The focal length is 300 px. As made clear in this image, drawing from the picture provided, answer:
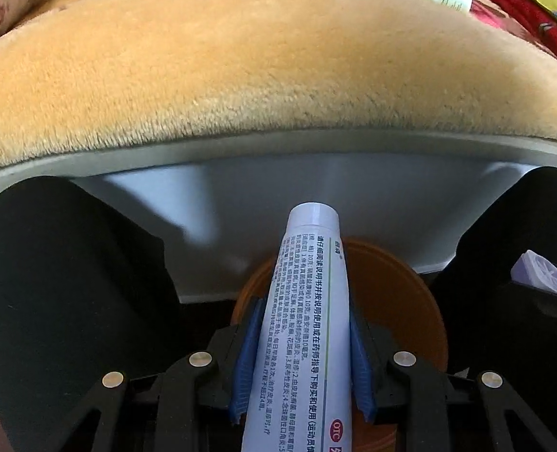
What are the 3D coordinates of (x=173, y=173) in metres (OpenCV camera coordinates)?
(-0.075, -0.037, 0.198)

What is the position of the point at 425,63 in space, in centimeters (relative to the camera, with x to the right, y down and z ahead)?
(7.6, -8.8, 12.6)

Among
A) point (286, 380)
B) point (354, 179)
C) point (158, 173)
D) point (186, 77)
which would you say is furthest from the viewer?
point (354, 179)

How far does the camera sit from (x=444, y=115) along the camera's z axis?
147mm

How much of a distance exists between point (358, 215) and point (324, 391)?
0.236 metres

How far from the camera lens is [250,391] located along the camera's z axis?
7.9 cm

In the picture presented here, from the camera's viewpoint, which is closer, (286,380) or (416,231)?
(286,380)

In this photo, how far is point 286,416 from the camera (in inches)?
2.70

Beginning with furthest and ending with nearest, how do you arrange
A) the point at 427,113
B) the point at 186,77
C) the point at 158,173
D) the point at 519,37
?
1. the point at 519,37
2. the point at 158,173
3. the point at 427,113
4. the point at 186,77

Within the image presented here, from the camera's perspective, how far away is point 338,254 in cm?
12.3

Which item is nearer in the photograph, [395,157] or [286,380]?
[286,380]

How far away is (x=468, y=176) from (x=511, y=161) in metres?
0.049

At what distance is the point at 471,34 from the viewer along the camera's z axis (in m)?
0.132

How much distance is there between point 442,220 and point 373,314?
15.5 centimetres

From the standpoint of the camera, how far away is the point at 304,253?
12.0 cm

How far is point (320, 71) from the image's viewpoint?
0.124 m

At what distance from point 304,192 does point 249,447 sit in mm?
205

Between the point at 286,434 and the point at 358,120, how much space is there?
0.144m

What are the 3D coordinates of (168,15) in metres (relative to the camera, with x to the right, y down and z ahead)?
(-0.059, -0.108, 0.116)

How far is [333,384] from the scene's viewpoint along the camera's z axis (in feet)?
0.256

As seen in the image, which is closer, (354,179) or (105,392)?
(105,392)

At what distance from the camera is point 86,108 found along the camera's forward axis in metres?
0.112
